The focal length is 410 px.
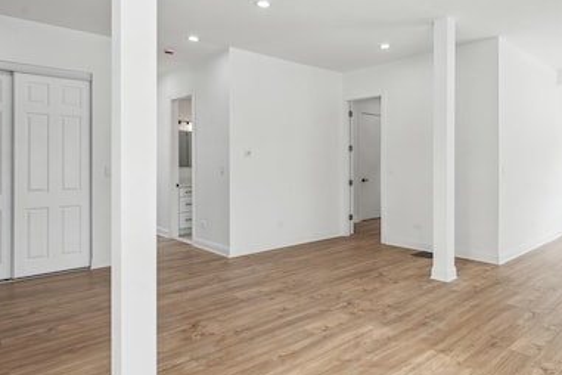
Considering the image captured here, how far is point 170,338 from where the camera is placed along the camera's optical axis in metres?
3.27

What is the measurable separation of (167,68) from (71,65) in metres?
1.93

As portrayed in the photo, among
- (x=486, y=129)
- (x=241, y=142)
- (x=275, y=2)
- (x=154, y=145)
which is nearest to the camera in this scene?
(x=154, y=145)

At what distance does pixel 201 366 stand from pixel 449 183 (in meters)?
2.93

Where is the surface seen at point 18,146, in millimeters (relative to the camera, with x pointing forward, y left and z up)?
(4992, 2820, 473)

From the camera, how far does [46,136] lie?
5158 millimetres

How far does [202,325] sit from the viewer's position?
3498mm

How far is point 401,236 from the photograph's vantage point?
6092 millimetres

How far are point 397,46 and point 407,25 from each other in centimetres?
85

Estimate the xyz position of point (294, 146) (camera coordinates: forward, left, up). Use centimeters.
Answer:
(641, -24, 64)

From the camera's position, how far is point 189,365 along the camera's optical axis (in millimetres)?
2848

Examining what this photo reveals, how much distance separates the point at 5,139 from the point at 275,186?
3.19m

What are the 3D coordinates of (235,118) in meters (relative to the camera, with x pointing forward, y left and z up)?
(5.74, 0.59, 0.96)

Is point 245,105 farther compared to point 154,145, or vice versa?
point 245,105

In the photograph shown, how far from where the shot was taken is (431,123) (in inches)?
220

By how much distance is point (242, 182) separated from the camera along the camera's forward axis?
585 centimetres

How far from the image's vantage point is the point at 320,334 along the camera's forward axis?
3199 mm

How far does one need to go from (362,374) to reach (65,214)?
412cm

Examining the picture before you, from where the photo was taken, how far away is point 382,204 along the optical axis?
6.32 m

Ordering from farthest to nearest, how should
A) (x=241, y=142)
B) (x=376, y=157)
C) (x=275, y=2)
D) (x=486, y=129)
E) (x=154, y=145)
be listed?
(x=376, y=157) → (x=241, y=142) → (x=486, y=129) → (x=275, y=2) → (x=154, y=145)

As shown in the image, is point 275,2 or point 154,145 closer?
point 154,145

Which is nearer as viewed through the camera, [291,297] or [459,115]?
[291,297]

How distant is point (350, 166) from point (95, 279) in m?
4.10
